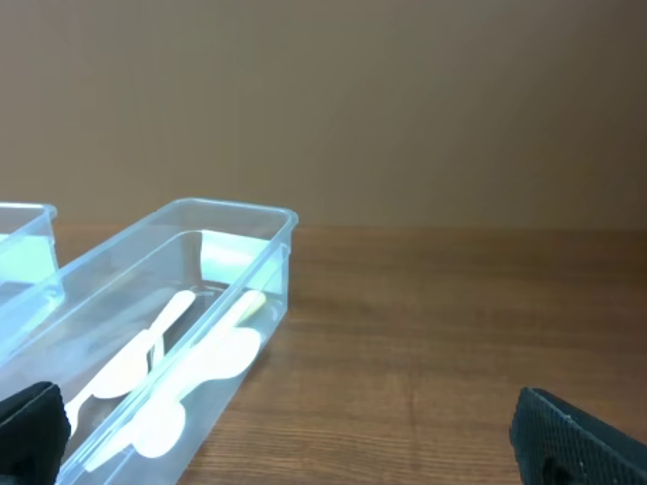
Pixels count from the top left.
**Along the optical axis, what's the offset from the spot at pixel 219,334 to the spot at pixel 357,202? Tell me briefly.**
Approximately 32.0 cm.

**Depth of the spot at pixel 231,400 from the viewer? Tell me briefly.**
It's roughly 33.7 cm from the lens.

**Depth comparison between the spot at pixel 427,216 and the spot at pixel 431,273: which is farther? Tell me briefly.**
The spot at pixel 427,216 is the more distant one.

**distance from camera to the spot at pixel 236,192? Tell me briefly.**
Close to 60.7 cm.

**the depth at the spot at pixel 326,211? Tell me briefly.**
62.1 cm.

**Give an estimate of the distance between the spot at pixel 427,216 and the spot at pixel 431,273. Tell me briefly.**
~13.0 cm

